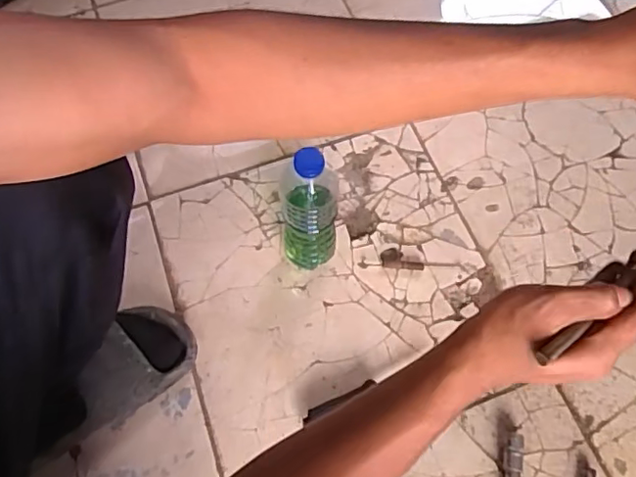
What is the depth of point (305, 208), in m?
0.622
